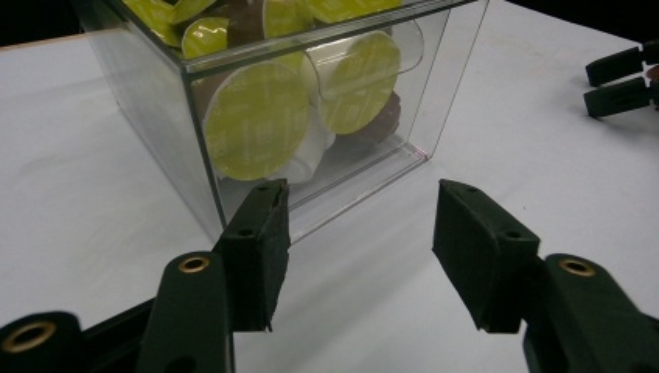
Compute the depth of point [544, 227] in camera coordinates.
That's 215 millimeters.

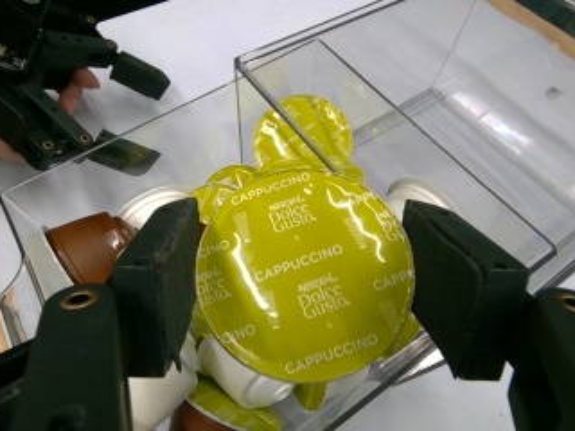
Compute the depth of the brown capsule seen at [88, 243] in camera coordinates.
That's 162 millimeters.

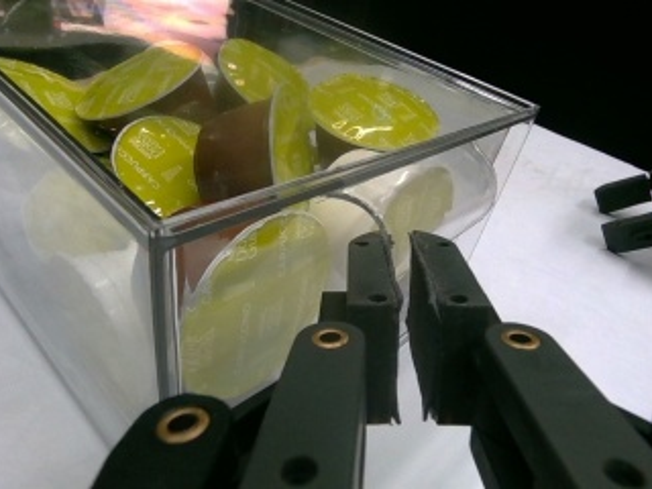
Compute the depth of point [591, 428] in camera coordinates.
That's 51 millimeters.

